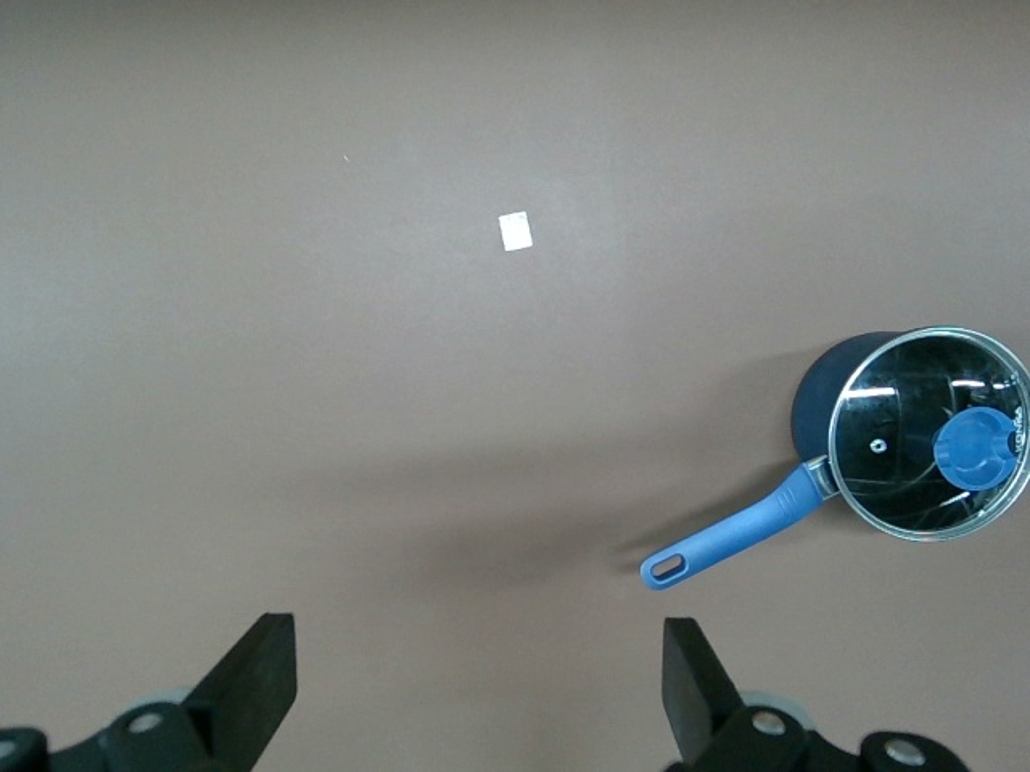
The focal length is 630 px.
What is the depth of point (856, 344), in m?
0.524
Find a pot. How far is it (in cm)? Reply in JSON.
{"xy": [932, 431], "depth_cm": 48.8}
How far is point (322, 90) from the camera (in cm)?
53.5
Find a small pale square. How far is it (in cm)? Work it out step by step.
Position in the image: (515, 234)
Endpoints: (512, 212), (519, 250)
Apparent size = √((519 - 512)² + (250 - 212)²) = 39 px
Real size ≈ 3.4 cm
Distance from the camera = focal length × real size / apparent size = 630 × 3.4 / 39 = 54.9 cm
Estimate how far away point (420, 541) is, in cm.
57.9
